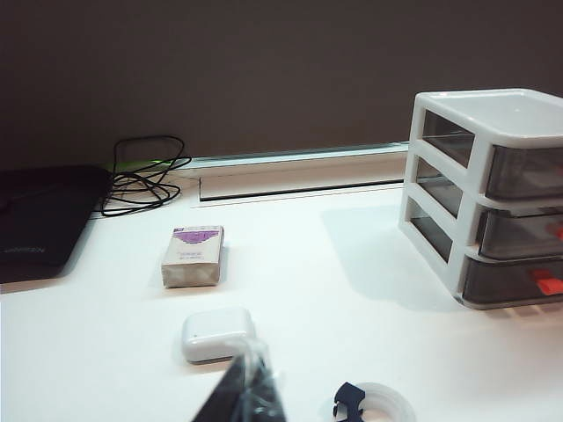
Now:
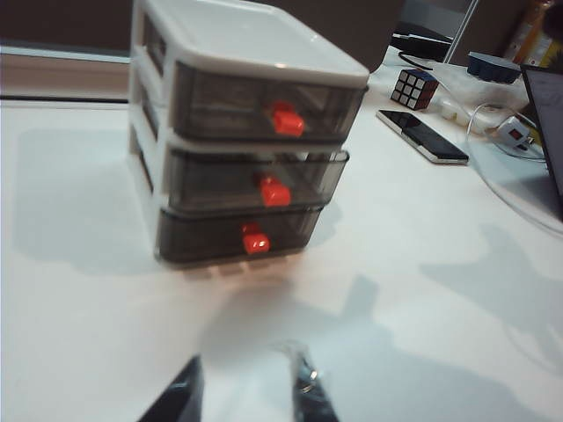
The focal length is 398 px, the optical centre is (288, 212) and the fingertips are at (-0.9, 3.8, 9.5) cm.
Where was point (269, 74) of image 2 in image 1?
out of view
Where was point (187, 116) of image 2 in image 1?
[497, 183]
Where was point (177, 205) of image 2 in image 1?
[487, 253]
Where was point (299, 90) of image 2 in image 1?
out of view
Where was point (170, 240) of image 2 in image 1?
[472, 285]
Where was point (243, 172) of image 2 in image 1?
[541, 223]
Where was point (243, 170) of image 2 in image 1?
[541, 222]
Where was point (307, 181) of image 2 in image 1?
out of view
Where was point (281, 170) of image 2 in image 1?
out of view
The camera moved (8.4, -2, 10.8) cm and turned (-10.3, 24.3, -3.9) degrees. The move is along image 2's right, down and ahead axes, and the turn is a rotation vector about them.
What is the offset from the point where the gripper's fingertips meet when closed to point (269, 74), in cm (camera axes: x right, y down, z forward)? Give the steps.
Match in image 1: out of view, so can't triangulate
Depth by eye ≈ 23.8 cm
Right of the camera = (x - centre x) * depth / focal length = (269 - 288) * 23.8 / 398 = -1.1 cm
Down from the camera = (y - centre y) * depth / focal length = (74 - 212) * 23.8 / 398 = -8.3 cm
Offset = (right, down, depth) - fingertips = (-1.1, -8.3, 23.8) - (-0.9, 3.8, 9.5) = (-0.2, -12.1, 14.3) cm
Between the fingers? no
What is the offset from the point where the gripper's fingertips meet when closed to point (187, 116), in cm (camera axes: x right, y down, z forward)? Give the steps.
Match in image 1: (497, 183)
Lens distortion: small
With the camera's turn undone = (497, 183) rotated by (10.3, -24.3, 3.9) degrees = (318, 124)
Shift in x = 318 - 187 = 131 px
Pixels from centre = 318 - 288 = 30 px
Depth = (focal length * move right - pixels from centre * move ahead) / shift = (398 * 8.4 - 30 * 10.8) / 131 = (3343.2 - 324) / 131 = 3019.2 / 131 = 23.0 cm
Right of the camera = (x - centre x) * depth / focal length = (187 - 288) * 23.0 / 398 = -5.8 cm
Down from the camera = (y - centre y) * depth / focal length = (116 - 212) * 23.0 / 398 = -5.5 cm
Offset = (right, down, depth) - fingertips = (-5.8, -5.5, 23.0) - (-0.9, 3.8, 9.5) = (-4.9, -9.3, 13.5) cm
Between the fingers? no
